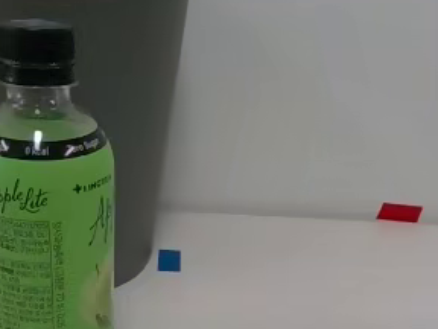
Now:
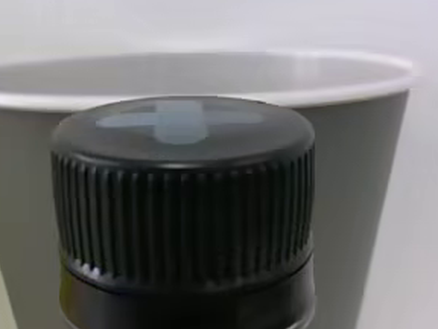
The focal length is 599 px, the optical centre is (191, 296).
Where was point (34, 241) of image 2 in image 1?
out of view
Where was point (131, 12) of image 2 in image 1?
out of view
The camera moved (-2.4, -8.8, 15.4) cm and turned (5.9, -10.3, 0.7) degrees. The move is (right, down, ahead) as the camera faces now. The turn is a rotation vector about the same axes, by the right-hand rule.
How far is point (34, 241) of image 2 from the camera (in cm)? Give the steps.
Same point in image 1: out of view, so can't triangulate
Depth by eye ≈ 23.0 cm
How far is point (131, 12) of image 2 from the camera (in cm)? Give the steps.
Same point in image 1: out of view, so can't triangulate
Depth by eye ≈ 34.9 cm
